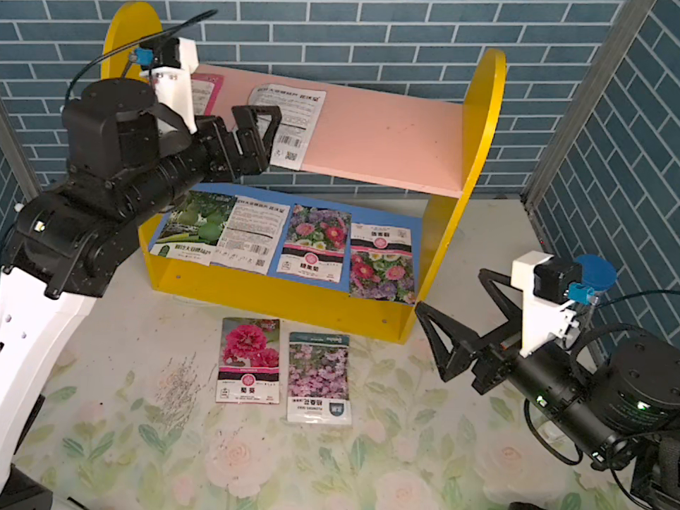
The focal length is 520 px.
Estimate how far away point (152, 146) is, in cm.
42.5
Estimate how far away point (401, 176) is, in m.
0.700
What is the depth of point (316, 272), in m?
0.921
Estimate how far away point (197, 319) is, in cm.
102.1
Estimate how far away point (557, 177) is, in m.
1.186
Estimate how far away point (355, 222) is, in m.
0.996
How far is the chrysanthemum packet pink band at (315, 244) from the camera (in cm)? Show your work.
Actual size ≈ 12.3 cm
Endpoints: (282, 237), (348, 250)
Size in the image = √((348 − 282)² + (250 − 237)²) = 67 px
Distance = focal length × actual size ÷ size in the image = 520 × 12.3 ÷ 67 = 95.5 cm
